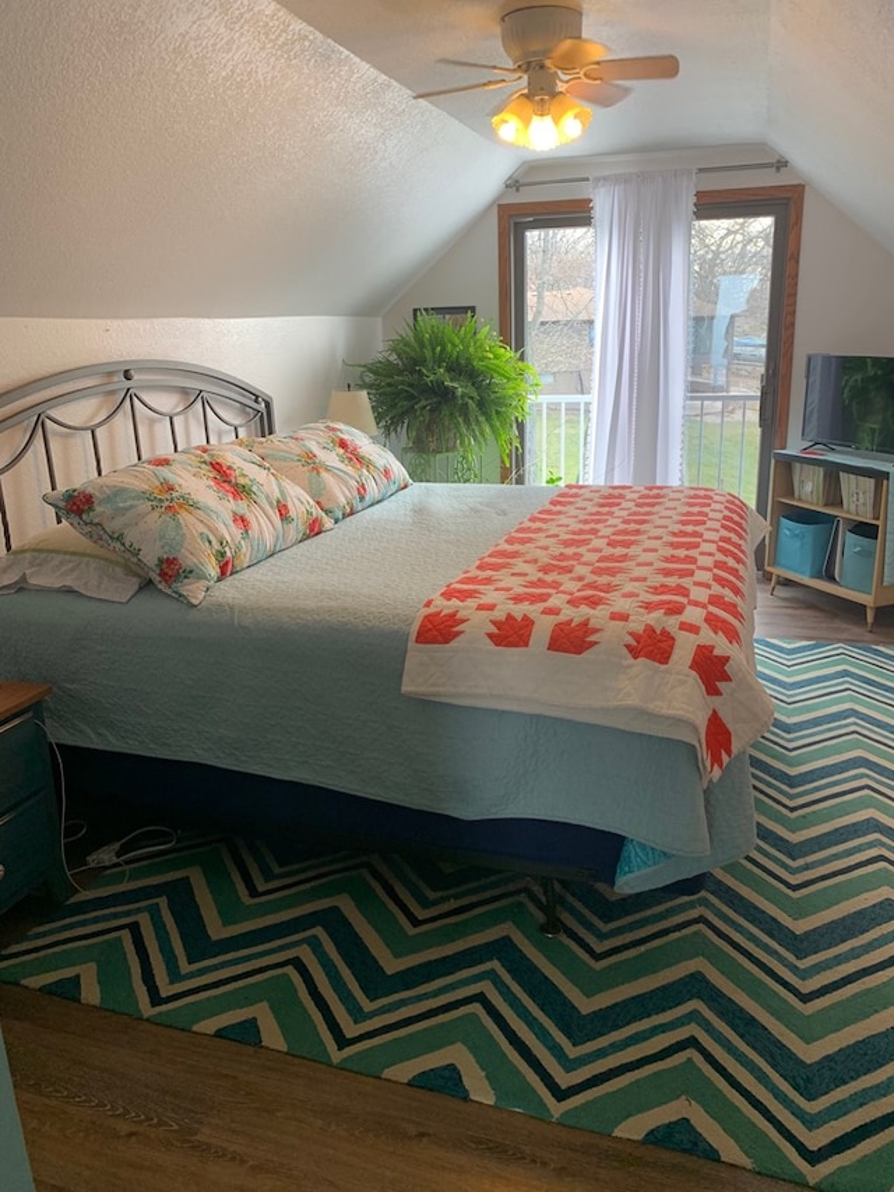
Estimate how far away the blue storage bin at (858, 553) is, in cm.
421.5
